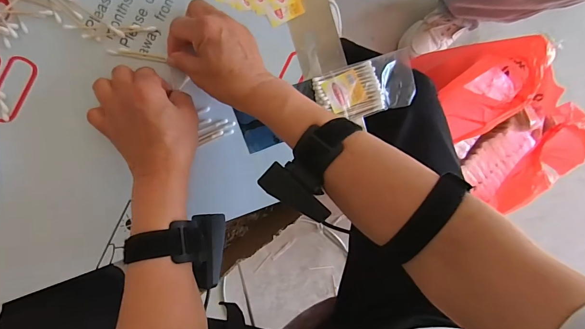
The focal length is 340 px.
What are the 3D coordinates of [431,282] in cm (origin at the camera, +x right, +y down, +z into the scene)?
(10.3, 8.9, 26.1)

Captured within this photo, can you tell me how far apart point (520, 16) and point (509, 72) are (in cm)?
11.4

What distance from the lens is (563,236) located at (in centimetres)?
109.8

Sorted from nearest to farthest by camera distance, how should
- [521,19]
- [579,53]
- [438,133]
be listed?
[438,133] → [521,19] → [579,53]

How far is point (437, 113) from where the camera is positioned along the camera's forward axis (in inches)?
16.79

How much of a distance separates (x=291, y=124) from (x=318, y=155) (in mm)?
37

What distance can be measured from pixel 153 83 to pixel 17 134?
0.17m

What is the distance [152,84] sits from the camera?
30.4 centimetres

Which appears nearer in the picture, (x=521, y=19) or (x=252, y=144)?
(x=252, y=144)

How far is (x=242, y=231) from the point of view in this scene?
824mm

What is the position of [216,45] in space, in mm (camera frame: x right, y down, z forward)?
(-69, -107, 301)

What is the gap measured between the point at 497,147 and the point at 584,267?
25.79 inches

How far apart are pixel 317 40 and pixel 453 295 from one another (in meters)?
0.30

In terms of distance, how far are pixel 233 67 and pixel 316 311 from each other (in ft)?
1.11

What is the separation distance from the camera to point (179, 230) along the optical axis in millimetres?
277

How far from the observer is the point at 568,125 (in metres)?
0.65

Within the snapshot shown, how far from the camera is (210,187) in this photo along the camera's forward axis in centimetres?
36.7

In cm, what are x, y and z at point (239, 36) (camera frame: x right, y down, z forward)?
(-5.1, -12.1, 31.8)

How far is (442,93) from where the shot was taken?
660 mm

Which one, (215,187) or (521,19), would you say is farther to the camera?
(521,19)

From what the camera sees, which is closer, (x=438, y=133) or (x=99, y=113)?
(x=99, y=113)

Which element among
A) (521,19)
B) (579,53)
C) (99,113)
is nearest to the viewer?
(99,113)

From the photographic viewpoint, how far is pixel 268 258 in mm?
864
